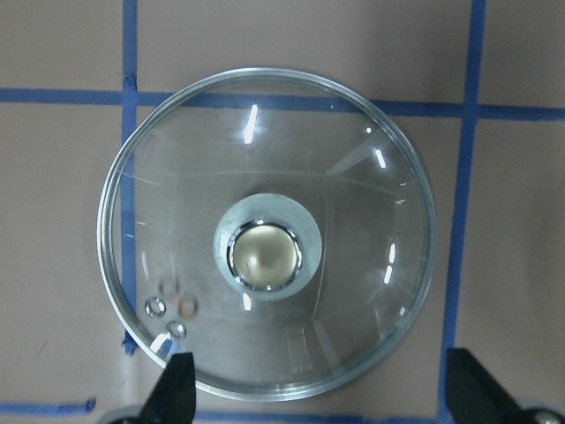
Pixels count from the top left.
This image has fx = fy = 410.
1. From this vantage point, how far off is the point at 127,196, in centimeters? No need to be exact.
Depth: 29 centimeters.
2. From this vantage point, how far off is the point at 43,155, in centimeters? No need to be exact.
Depth: 29 centimeters.
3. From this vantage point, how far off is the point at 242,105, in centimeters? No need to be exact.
Depth: 28 centimeters.
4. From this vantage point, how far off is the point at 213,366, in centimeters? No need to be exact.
Depth: 30 centimeters.
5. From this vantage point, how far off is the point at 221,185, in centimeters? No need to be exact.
Depth: 29 centimeters.
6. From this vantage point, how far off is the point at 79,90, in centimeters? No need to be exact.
Depth: 28 centimeters.
